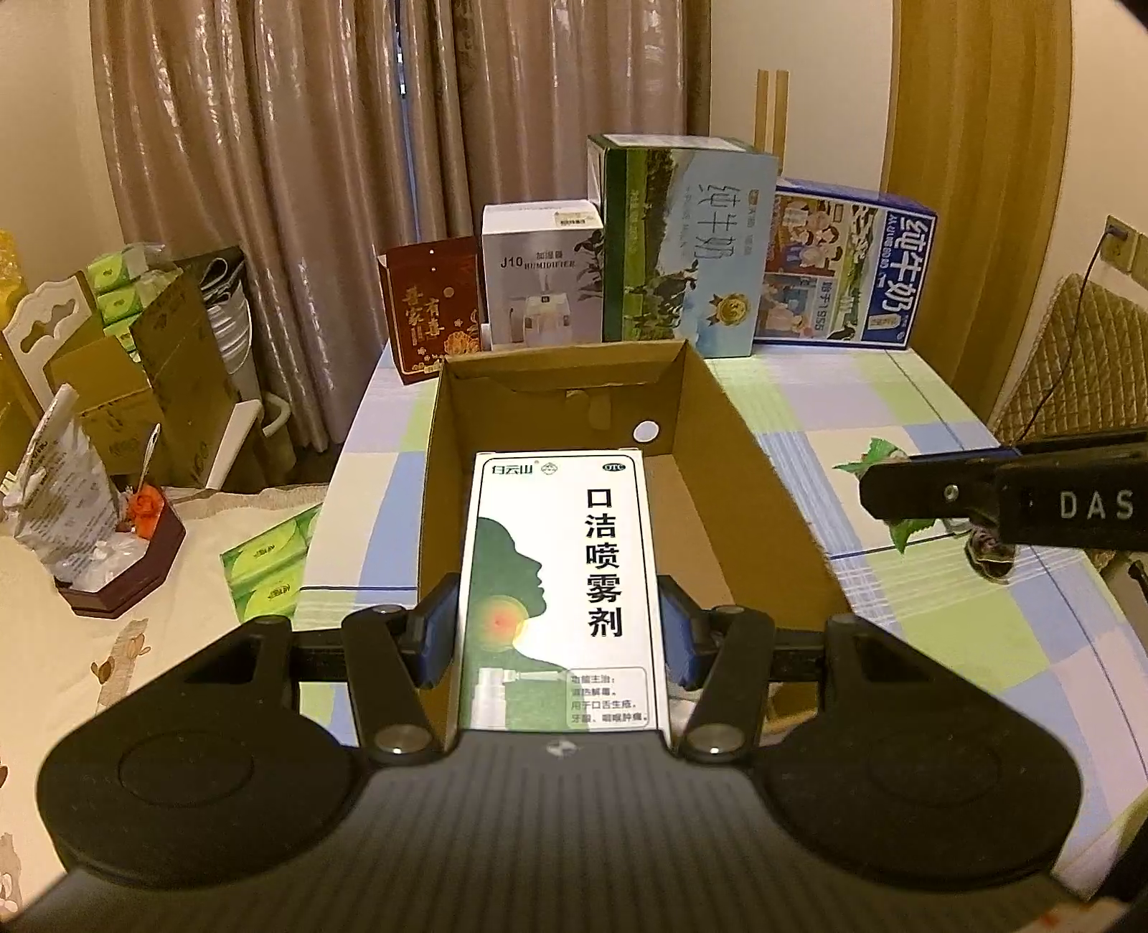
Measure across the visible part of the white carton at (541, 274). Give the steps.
Physical span ≈ 13.3 cm
Opposite edges: (483, 276), (601, 272)
Span in pixels = sqrt((601 - 483)^2 + (276 - 272)^2) = 118 px
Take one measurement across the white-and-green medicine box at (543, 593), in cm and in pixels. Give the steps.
Physical span ≈ 5.3 cm
Opposite edges: (459, 594), (659, 592)
Span in pixels = sqrt((659 - 459)^2 + (594 - 592)^2) = 200 px
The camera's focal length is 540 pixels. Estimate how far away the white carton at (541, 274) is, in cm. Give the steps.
Depth = focal length * physical span / span in pixels = 540 * 13.3 / 118 = 60.9 cm
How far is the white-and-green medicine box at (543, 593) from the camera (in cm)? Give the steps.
Depth = focal length * physical span / span in pixels = 540 * 5.3 / 200 = 14.3 cm
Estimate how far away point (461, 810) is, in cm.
4.8
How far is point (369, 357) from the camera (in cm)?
164.0
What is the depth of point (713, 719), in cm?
6.5
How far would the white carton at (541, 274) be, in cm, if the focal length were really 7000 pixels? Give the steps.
Depth = focal length * physical span / span in pixels = 7000 * 13.3 / 118 = 789.0 cm
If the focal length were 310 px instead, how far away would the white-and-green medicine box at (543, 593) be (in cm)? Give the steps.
Depth = focal length * physical span / span in pixels = 310 * 5.3 / 200 = 8.2 cm
